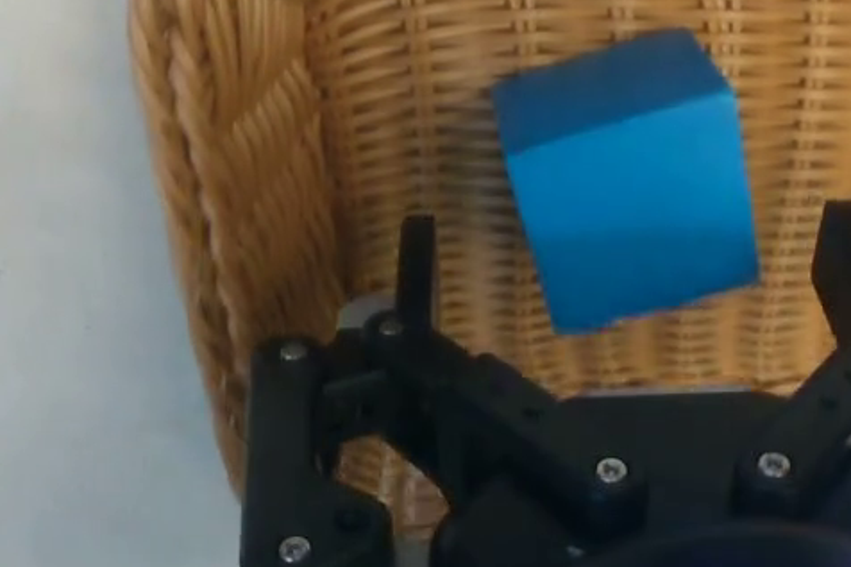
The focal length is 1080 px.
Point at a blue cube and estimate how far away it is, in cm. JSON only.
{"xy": [623, 149], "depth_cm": 23.1}
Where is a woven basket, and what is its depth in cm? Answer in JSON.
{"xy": [317, 72], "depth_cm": 27.3}
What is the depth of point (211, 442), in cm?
36.2
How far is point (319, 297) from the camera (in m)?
0.296
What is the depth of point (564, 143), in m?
0.229
